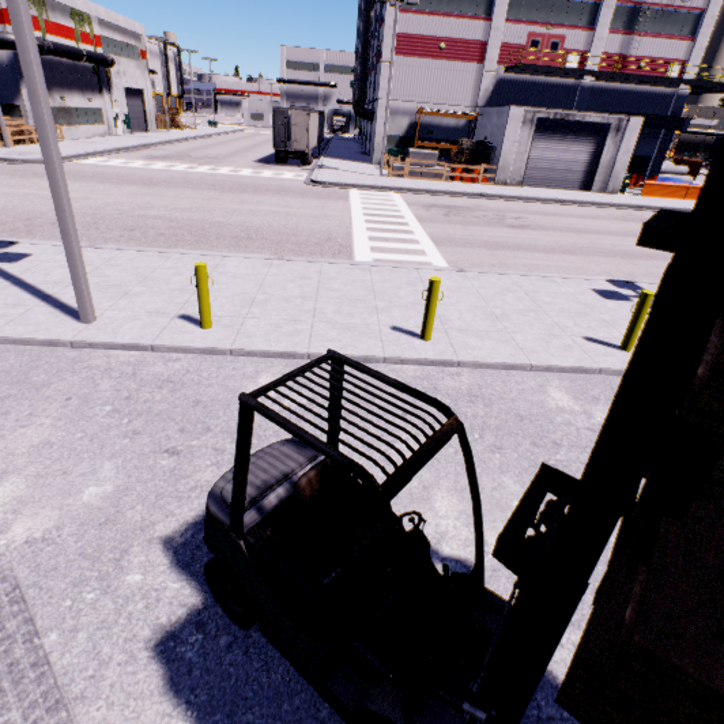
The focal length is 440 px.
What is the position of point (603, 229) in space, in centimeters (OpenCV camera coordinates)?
(1135, -628, 2030)

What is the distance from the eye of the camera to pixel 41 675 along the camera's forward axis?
3.26m

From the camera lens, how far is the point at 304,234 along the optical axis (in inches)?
598

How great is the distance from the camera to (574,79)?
110ft

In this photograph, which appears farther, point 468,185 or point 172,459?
point 468,185

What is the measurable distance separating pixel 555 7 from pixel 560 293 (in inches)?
1312

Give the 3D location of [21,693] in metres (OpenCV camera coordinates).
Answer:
(-2.40, 2.32, 3.17)

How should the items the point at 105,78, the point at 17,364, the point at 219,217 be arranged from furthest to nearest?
1. the point at 105,78
2. the point at 219,217
3. the point at 17,364

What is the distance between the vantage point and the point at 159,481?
4907 millimetres

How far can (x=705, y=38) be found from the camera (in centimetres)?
3242

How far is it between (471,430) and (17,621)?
16.8ft

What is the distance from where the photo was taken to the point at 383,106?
3388 cm

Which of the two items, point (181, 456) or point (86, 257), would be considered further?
point (86, 257)

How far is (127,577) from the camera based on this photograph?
394 cm

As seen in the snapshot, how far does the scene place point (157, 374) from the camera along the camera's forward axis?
264 inches

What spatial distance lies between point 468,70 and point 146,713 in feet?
133

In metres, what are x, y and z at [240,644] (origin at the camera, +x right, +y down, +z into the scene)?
(-0.97, 2.22, 3.56)

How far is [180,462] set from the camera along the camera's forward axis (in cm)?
518

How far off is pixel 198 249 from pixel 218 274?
306 cm

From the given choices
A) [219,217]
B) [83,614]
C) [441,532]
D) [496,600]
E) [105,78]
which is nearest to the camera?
[496,600]

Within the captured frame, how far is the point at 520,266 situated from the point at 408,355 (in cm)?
817

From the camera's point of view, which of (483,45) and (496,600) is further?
(483,45)

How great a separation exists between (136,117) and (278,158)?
92.4 feet
